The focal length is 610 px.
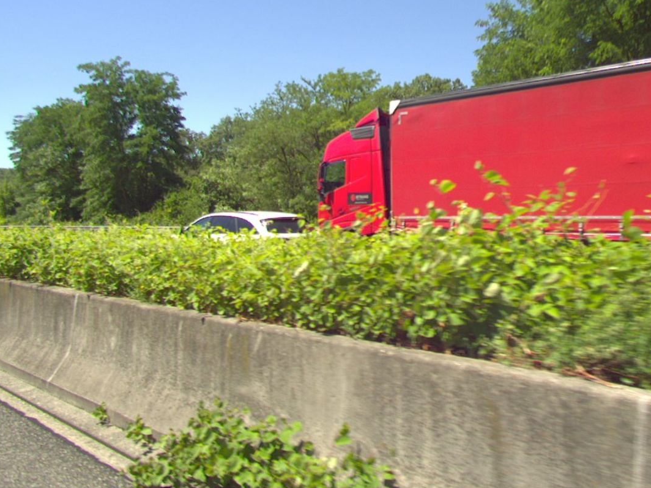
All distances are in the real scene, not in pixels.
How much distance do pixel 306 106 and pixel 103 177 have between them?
22676mm

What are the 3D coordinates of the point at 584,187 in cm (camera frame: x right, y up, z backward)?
(138, 29, -310)

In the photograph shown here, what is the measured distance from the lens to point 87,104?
191 feet

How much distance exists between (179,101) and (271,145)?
17.5 meters

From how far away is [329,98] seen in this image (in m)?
46.0

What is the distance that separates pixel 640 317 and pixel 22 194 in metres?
80.4

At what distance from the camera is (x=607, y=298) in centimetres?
249

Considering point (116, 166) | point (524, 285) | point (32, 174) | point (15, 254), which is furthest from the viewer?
point (32, 174)

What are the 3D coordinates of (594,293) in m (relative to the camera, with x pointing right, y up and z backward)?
(1.23, -0.22, -2.69)

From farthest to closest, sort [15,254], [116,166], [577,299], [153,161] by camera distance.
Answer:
[153,161]
[116,166]
[15,254]
[577,299]

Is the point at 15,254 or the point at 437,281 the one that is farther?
the point at 15,254

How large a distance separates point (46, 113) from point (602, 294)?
2908 inches

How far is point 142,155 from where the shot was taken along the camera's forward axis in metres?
58.2

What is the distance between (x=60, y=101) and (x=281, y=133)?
3916 centimetres

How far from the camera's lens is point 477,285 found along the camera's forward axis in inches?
113

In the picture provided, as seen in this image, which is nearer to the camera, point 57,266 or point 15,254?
point 57,266

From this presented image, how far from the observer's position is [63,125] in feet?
218

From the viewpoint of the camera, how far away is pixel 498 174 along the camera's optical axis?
3.16 metres

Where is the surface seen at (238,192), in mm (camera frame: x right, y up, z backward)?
(-6452, 3840, -47727)

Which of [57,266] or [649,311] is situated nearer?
[649,311]

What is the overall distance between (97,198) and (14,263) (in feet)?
193

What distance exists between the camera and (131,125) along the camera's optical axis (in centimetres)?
5858

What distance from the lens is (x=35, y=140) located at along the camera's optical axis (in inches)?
2657
